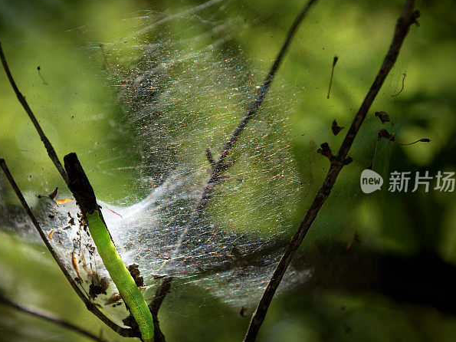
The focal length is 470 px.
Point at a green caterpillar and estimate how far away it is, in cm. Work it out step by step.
Pixel: (120, 277)
Endpoints: (90, 214), (152, 341)
Span in pixels = sqrt((152 - 90)^2 + (341 - 214)^2) = 141 px
Actual span: about 4.1 cm
Distance from the camera = focal length * actual span / span in pixels = 470 * 4.1 / 141 = 13.7 cm
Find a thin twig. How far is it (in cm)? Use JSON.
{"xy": [59, 261], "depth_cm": 14.3}
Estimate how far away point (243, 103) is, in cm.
14.3
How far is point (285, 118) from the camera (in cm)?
14.6
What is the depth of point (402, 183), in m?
0.183
